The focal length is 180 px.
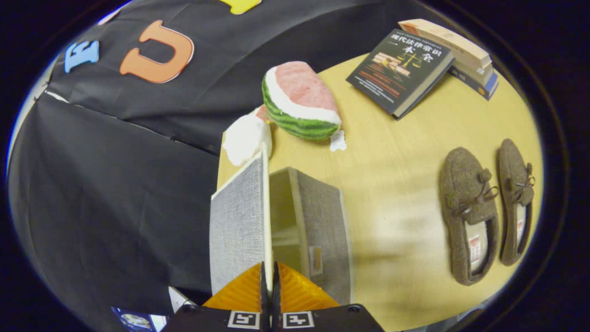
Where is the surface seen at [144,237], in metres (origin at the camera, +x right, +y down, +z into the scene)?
(-0.773, 0.406, 0.613)

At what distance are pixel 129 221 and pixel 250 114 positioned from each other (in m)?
0.841

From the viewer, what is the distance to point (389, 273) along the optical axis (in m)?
0.228

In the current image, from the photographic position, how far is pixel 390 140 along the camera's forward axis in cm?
33.1

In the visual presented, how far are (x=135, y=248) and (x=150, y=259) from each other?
11.7cm

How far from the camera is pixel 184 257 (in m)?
0.760

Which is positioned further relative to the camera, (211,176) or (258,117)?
(211,176)

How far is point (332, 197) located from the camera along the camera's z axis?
294 mm

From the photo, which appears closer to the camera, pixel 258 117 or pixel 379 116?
pixel 379 116

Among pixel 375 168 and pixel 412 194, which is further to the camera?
pixel 375 168

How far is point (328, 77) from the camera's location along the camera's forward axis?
0.499m

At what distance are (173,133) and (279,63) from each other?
0.682 metres

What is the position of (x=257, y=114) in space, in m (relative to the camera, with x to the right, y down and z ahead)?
(-0.100, -0.163, 0.473)

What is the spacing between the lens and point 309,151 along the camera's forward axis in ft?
1.450

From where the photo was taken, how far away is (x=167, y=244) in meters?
0.708

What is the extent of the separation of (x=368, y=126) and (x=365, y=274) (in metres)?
0.345

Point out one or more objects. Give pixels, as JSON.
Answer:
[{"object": "open storage box", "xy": [314, 231]}, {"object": "lid", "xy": [241, 225]}]

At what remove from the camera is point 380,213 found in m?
0.289
